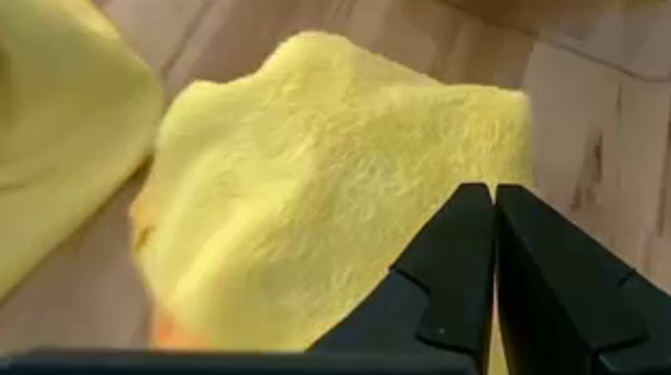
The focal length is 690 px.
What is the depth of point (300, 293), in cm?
25.9
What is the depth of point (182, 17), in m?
0.36
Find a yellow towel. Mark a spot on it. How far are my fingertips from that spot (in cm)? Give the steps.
Where the fingertips would meet: at (498, 220), depth: about 11.0 cm
Yellow towel: at (319, 150), depth: about 26.6 cm
Forward = object depth - fingertip depth = 26.6 - 11.0 = 15.6 cm
Right of the fingertips: about -5.5 cm
Down from the fingertips: about 0.0 cm
Distance = sqrt(forward^2 + right^2 + down^2) = sqrt(15.6^2 + (-5.5)^2 + 0.0^2) = 16.5 cm
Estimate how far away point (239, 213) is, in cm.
26.6
